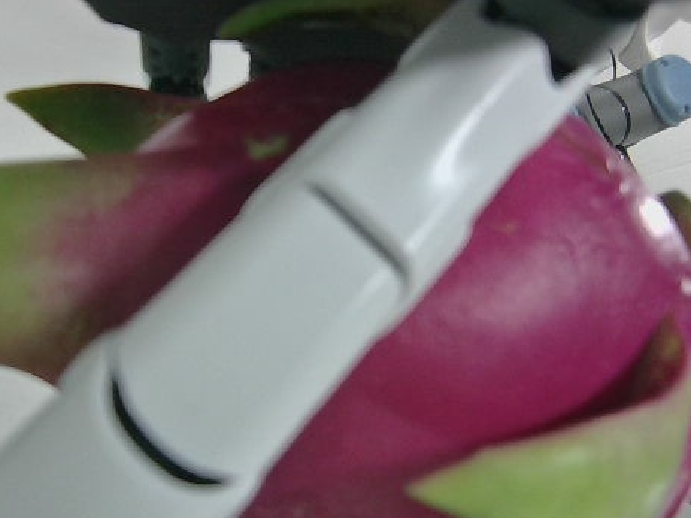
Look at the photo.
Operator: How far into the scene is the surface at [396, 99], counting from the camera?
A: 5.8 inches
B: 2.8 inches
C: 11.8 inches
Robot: B
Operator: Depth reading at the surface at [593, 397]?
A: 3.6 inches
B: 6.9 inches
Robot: A
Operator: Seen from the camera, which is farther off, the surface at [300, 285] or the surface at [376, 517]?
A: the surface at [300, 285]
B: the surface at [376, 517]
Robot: B
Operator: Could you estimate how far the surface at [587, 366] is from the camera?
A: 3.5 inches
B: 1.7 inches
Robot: A
